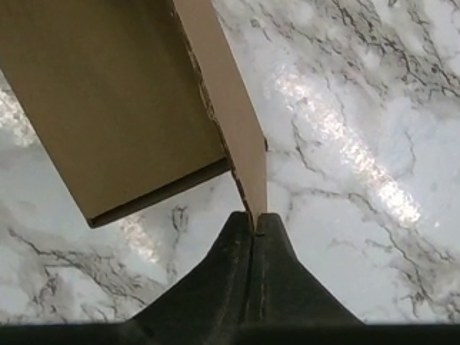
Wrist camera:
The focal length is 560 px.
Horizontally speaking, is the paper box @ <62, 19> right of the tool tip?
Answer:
no
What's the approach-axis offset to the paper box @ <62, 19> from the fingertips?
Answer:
The paper box @ <62, 19> is 1.9 in ahead.
